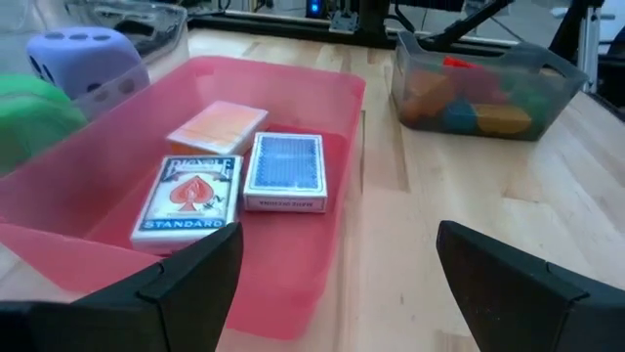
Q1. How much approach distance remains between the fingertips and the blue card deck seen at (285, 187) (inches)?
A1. About 5.5 inches

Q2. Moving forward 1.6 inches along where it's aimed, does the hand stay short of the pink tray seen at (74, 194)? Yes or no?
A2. Yes

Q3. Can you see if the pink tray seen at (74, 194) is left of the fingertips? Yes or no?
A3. Yes

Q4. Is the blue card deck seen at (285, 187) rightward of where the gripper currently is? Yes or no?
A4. No

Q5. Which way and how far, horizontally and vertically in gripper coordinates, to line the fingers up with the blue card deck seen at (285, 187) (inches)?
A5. 1.4 inches to the left and 1.5 inches down

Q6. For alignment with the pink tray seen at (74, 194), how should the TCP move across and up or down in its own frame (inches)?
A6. 6.8 inches to the left and 1.0 inches down

